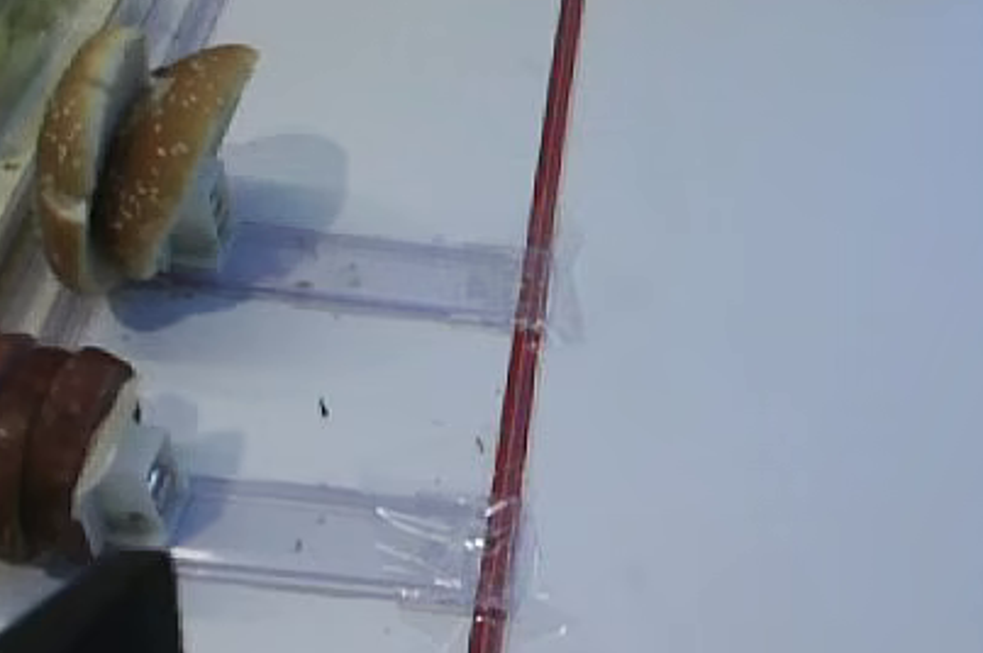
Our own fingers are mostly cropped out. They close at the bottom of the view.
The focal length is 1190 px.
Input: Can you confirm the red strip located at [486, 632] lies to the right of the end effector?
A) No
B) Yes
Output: A
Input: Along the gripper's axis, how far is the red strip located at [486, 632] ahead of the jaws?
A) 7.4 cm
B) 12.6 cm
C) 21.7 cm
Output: C
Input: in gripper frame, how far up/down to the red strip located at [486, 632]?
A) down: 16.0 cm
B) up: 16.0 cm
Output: A
